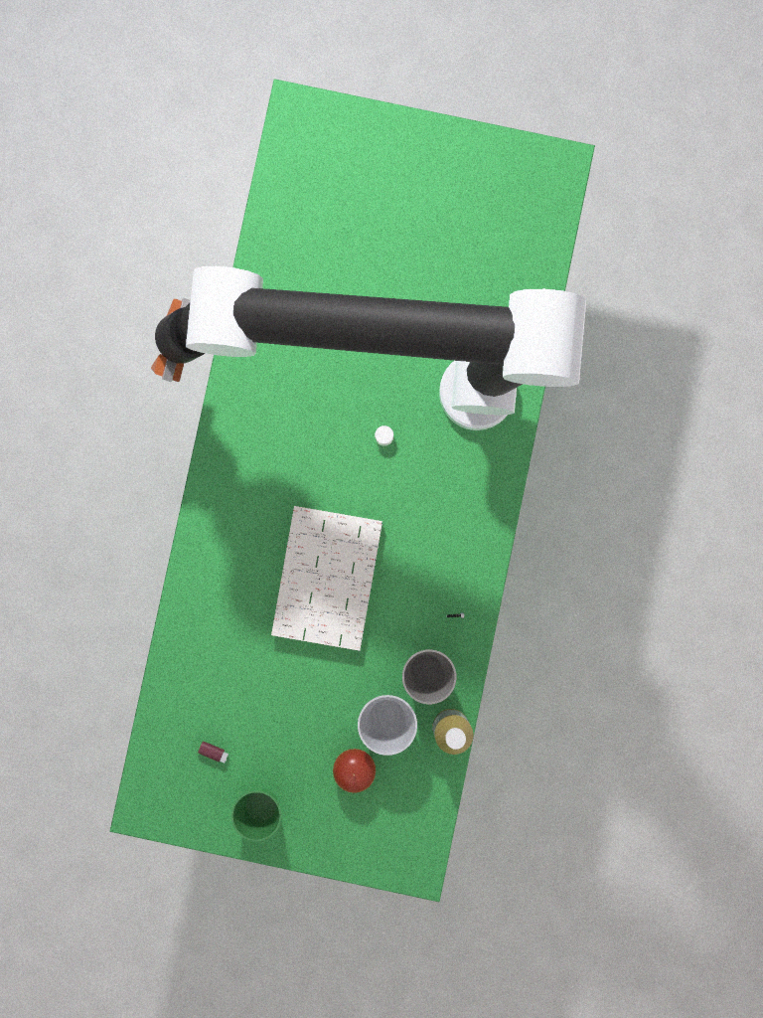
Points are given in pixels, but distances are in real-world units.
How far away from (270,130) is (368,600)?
787 mm

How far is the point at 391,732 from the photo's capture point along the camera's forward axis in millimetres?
1961

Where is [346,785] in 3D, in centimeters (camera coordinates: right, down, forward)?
(-5.5, 43.1, 190.5)

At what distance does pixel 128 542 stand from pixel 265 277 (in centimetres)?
85.6

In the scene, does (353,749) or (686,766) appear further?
(686,766)

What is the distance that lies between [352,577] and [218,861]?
0.96 m

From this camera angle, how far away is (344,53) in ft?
8.80

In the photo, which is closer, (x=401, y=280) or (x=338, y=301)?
(x=338, y=301)

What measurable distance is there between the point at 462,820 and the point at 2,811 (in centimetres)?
98.2

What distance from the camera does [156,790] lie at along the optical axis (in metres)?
1.96

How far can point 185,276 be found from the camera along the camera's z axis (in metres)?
2.66

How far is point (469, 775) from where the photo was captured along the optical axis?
2612 mm

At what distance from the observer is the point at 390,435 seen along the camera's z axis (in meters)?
1.96

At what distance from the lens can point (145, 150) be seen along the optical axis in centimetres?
267.3

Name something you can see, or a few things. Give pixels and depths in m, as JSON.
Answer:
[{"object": "plug", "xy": [213, 752], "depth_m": 1.946}, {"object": "cylinder", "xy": [383, 435], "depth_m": 1.957}]

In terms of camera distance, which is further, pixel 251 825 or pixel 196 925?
pixel 196 925

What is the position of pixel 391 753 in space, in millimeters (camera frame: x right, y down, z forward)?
(16, 374, 1876)

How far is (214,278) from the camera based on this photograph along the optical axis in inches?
62.37
